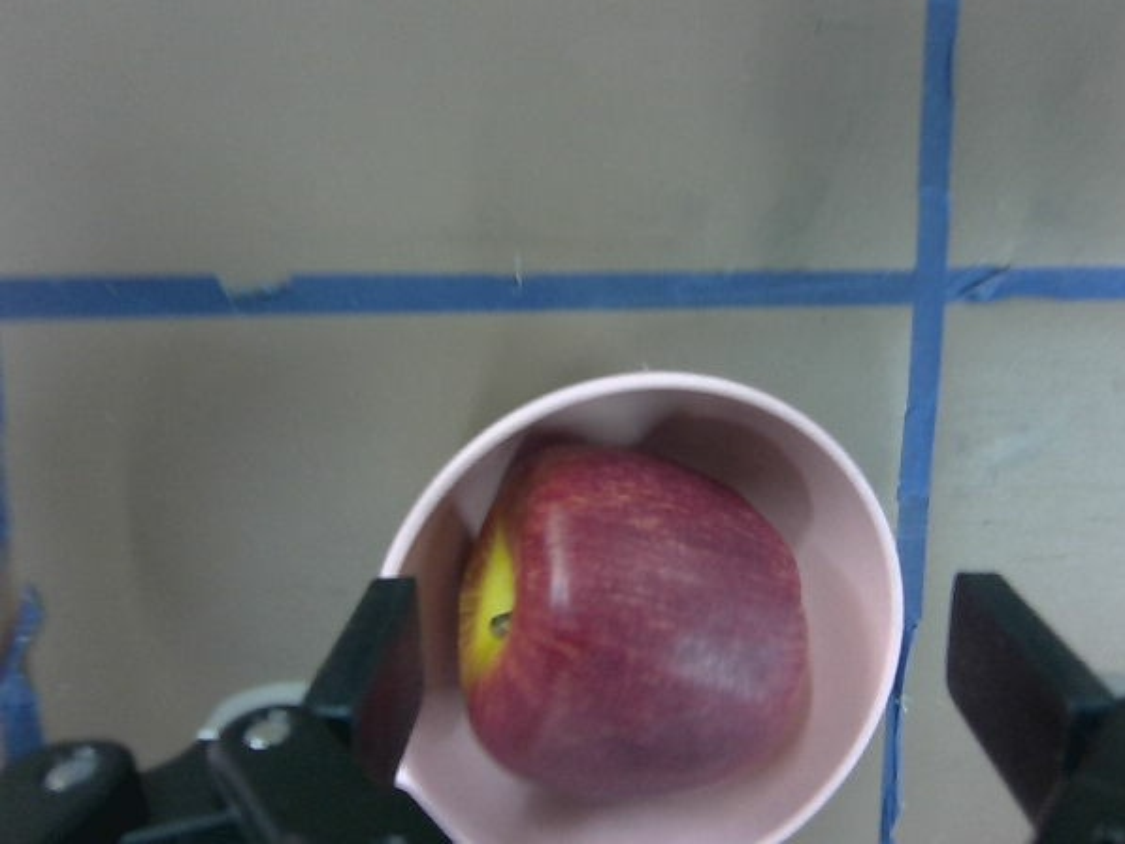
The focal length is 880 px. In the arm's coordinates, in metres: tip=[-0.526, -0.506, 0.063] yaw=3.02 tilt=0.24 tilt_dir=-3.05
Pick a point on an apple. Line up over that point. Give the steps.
Apple: at (634, 641)
Where the gripper would land: (657, 569)
Gap right in the image ≈ -0.006 m
Gap up in the image ≈ -0.013 m
Image right, in the arm's axes = (cos(yaw), sin(yaw)) = (cos(3.02), sin(3.02)) = (-0.993, 0.121)
Image up, in the arm's axes = (-sin(yaw), cos(yaw)) = (-0.121, -0.993)
Move = gap right × image right + gap up × image up = -0.006 × (-0.993, 0.121) + (-0.013) × (-0.121, -0.993) = (0.008, 0.012) m
New position = tip + move = (-0.526, -0.506) + (0.008, 0.012) = (-0.518, -0.494) m
Length of the move = √(0.008² + 0.012²) = 0.014 m
Lined up already (within 0.02 m)? 0.014 < 0.02, so yes
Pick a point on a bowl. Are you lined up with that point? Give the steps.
Bowl: at (722, 428)
Where the gripper would land: (657, 569)
Gap right in the image ≈ 0.024 m
Gap up in the image ≈ 0.021 m
Image right, in the arm's axes = (cos(yaw), sin(yaw)) = (cos(3.02), sin(3.02)) = (-0.993, 0.121)
Image up, in the arm's axes = (-sin(yaw), cos(yaw)) = (-0.121, -0.993)
Move = gap right × image right + gap up × image up = 0.024 × (-0.993, 0.121) + 0.021 × (-0.121, -0.993) = (-0.026, -0.018) m
New position = tip + move = (-0.526, -0.506) + (-0.026, -0.018) = (-0.552, -0.524) m
Length of the move = √((-0.026)² + (-0.018)²) = 0.032 m
Lined up (within 0.02 m)? 0.032 ≥ 0.02, so no
